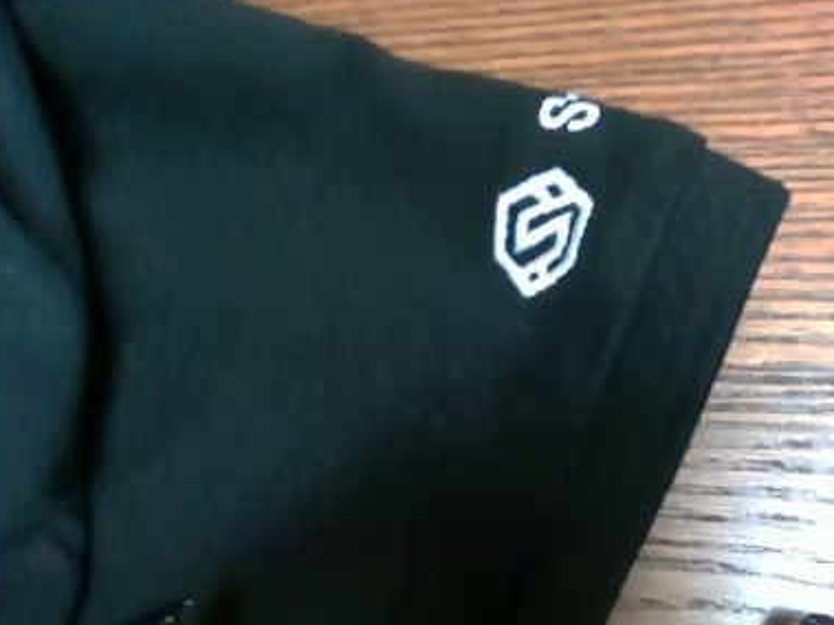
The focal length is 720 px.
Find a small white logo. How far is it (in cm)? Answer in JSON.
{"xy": [540, 229], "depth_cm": 11.4}
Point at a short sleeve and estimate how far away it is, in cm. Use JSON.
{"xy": [458, 368], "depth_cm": 11.1}
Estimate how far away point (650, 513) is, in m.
0.108
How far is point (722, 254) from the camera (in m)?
0.111
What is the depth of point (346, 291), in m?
0.116
